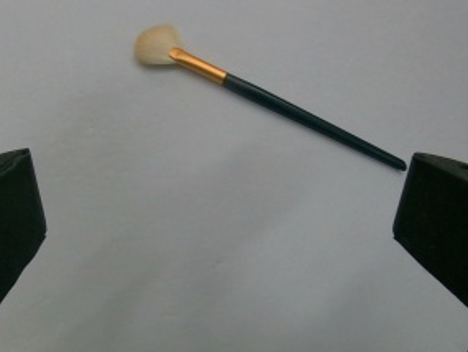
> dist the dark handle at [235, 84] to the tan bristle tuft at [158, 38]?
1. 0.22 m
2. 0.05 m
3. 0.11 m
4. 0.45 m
2
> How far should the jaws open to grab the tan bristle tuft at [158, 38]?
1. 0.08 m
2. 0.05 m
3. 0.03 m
3
